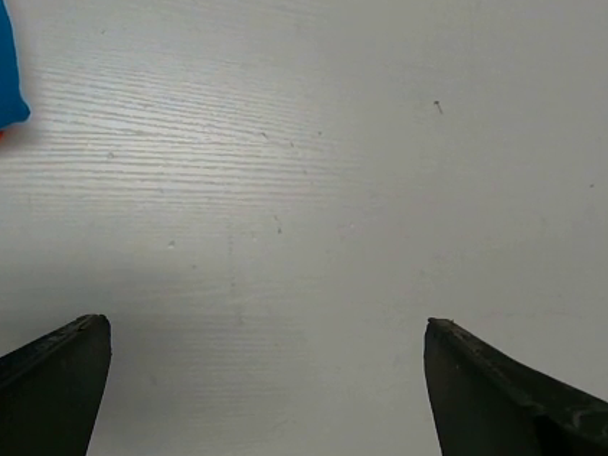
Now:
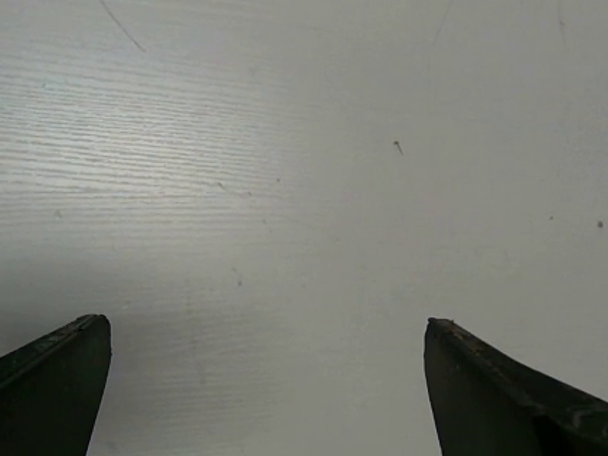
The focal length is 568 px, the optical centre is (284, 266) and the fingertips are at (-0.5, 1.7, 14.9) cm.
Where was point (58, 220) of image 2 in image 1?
[111, 160]
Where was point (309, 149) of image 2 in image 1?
[350, 104]
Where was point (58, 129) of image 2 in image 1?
[114, 74]
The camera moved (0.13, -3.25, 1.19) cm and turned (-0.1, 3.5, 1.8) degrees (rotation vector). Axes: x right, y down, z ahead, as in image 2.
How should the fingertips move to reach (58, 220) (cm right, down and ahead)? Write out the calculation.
In image 1: (111, 160)
Lens distortion: small
With the camera's turn undone = (111, 160) rotated by (0.1, -3.5, -1.8) degrees = (69, 163)
Parallax in y = 163 − 220 = -57 px
Pixels from centre = 163 − 266 = -103 px
Depth = (focal length × move down − pixels from centre × move ahead) / parallax = (568 × (-3.25) − (-103) × 1.19) / (-57) = (-1846 − (-122.57)) / (-57) = -1723.43 / (-57) = 30.2 cm
Right of the camera = (x − centre x) × depth / focal length = (58 − 284) × 30.2 / 568 = -12.0 cm
Down from the camera = (y − centre y) × depth / focal length = (220 − 266) × 30.2 / 568 = -2.4 cm
Offset = (right, down, depth) − fingertips = (-12.0, -2.4, 30.2) − (-0.5, 1.7, 14.9) = (-11.5, -4.1, 15.3) cm
Would closing now pinch that exact spot? no
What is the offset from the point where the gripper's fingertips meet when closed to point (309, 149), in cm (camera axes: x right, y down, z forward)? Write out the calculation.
In image 1: (350, 104)
Lens distortion: small
With the camera's turn undone = (350, 104) rotated by (0.1, -3.5, -1.8) degrees = (310, 102)
Parallax in y = 102 − 149 = -47 px
Pixels from centre = 102 − 266 = -164 px
Depth = (focal length × move down − pixels from centre × move ahead) / parallax = (568 × (-3.25) − (-164) × 1.19) / (-47) = (-1846 − (-195.16)) / (-47) = -1650.84 / (-47) = 35.1 cm
Right of the camera = (x − centre x) × depth / focal length = (309 − 284) × 35.1 / 568 = 1.5 cm
Down from the camera = (y − centre y) × depth / focal length = (149 − 266) × 35.1 / 568 = -7.2 cm
Offset = (right, down, depth) − fingertips = (1.5, -7.2, 35.1) − (-0.5, 1.7, 14.9) = (2.0, -8.9, 20.2) cm
Would closing now pinch that exact spot? no
